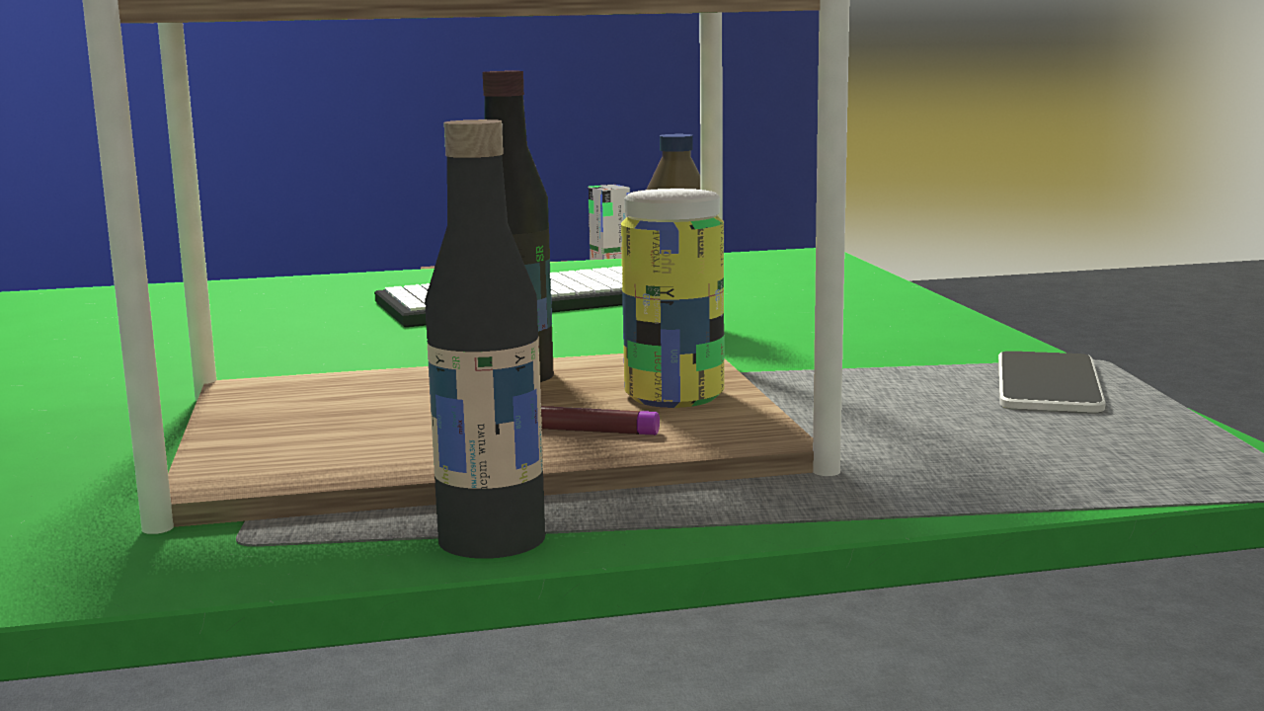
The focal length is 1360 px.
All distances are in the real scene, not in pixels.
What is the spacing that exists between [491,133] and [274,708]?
183.7 cm

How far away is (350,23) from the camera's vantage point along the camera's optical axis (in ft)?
12.448

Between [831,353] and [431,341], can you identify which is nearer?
[431,341]

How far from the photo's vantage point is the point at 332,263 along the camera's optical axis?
3860 millimetres

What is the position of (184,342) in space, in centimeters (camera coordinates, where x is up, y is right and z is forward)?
(1.2, -41.3, 125.9)

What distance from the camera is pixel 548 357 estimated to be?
1042 millimetres

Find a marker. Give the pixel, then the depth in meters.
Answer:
(599, 420), 0.901 meters

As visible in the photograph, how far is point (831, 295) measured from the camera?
2.725ft

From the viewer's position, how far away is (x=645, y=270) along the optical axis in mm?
940

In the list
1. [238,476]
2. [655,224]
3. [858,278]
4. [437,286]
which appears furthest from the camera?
[858,278]

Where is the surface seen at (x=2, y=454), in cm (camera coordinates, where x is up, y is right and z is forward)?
(-6.8, -43.2, 93.7)

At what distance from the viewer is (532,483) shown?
2.434ft

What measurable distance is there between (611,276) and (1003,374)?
50.4 centimetres

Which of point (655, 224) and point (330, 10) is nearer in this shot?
point (330, 10)

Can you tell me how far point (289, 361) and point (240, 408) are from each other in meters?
0.198

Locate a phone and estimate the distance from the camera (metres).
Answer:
[1050, 382], 1.032 metres

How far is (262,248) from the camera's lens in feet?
12.029

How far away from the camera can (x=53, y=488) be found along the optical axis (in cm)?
86.7

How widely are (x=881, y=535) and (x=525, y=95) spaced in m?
3.772
